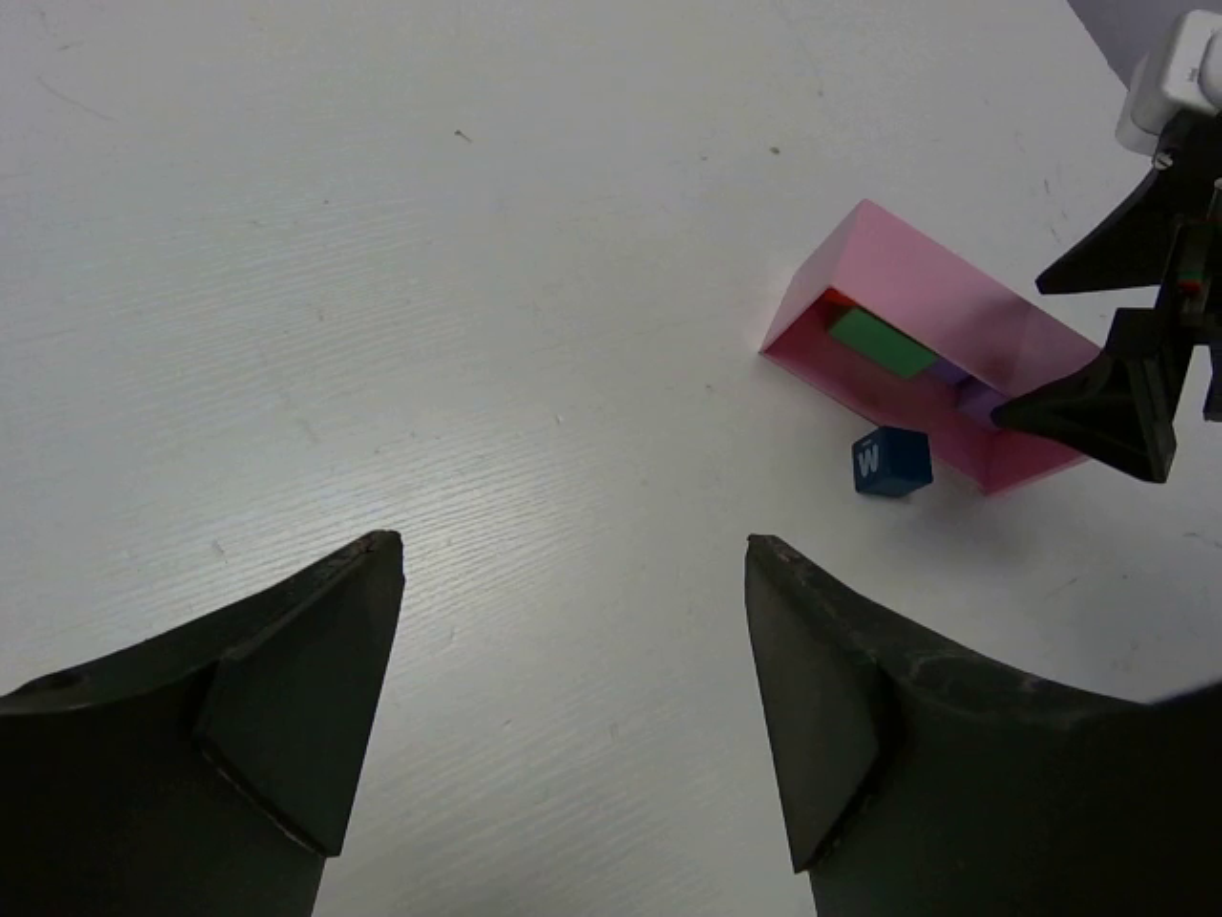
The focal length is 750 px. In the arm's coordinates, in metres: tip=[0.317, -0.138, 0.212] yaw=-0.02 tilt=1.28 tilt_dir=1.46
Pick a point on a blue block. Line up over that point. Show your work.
Blue block: at (892, 467)
Going straight down, the gripper lands at: (444, 667)
Error right in the image ~ 0.223 m
Error up in the image ~ 0.108 m
Image right, in the arm's axes = (cos(yaw), sin(yaw)) = (cos(-0.02), sin(-0.02)) = (1.000, -0.020)
Image up, in the arm's axes = (-sin(yaw), cos(yaw)) = (0.020, 1.000)
Move = error right * image right + error up * image up = 0.223 * (1.000, -0.020) + 0.108 * (0.020, 1.000) = (0.225, 0.104) m
New position = tip + move = (0.317, -0.138) + (0.225, 0.104) = (0.542, -0.034) m
Length of the move = sqrt(0.225**2 + 0.104**2) = 0.248 m
Already lined up (within 0.02 m)? 0.248 >= 0.02, so no
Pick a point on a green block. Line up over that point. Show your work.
Green block: at (863, 333)
Going straight down, the gripper lands at: (444, 667)
Error right in the image ~ 0.221 m
Error up in the image ~ 0.194 m
Image right, in the arm's axes = (cos(yaw), sin(yaw)) = (cos(-0.02), sin(-0.02)) = (1.000, -0.020)
Image up, in the arm's axes = (-sin(yaw), cos(yaw)) = (0.020, 1.000)
Move = error right * image right + error up * image up = 0.221 * (1.000, -0.020) + 0.194 * (0.020, 1.000) = (0.225, 0.190) m
New position = tip + move = (0.317, -0.138) + (0.225, 0.190) = (0.542, 0.052) m
Length of the move = sqrt(0.225**2 + 0.190**2) = 0.294 m
Already lined up (within 0.02 m)? 0.294 >= 0.02, so no
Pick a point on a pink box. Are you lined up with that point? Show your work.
Pink box: at (881, 266)
Going straight down, the gripper lands at: (444, 667)
Error right in the image ~ 0.195 m
Error up in the image ~ 0.199 m
Image right, in the arm's axes = (cos(yaw), sin(yaw)) = (cos(-0.02), sin(-0.02)) = (1.000, -0.020)
Image up, in the arm's axes = (-sin(yaw), cos(yaw)) = (0.020, 1.000)
Move = error right * image right + error up * image up = 0.195 * (1.000, -0.020) + 0.199 * (0.020, 1.000) = (0.199, 0.195) m
New position = tip + move = (0.317, -0.138) + (0.199, 0.195) = (0.516, 0.057) m
Length of the move = sqrt(0.199**2 + 0.195**2) = 0.279 m
Lined up (within 0.02 m)? 0.279 >= 0.02, so no
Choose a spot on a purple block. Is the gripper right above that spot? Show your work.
Purple block: at (969, 405)
Going straight down, the gripper lands at: (444, 667)
Error right in the image ~ 0.299 m
Error up in the image ~ 0.164 m
Image right, in the arm's axes = (cos(yaw), sin(yaw)) = (cos(-0.02), sin(-0.02)) = (1.000, -0.020)
Image up, in the arm's axes = (-sin(yaw), cos(yaw)) = (0.020, 1.000)
Move = error right * image right + error up * image up = 0.299 * (1.000, -0.020) + 0.164 * (0.020, 1.000) = (0.302, 0.158) m
New position = tip + move = (0.317, -0.138) + (0.302, 0.158) = (0.619, 0.020) m
Length of the move = sqrt(0.302**2 + 0.158**2) = 0.341 m
Lined up (within 0.02 m)? 0.341 >= 0.02, so no
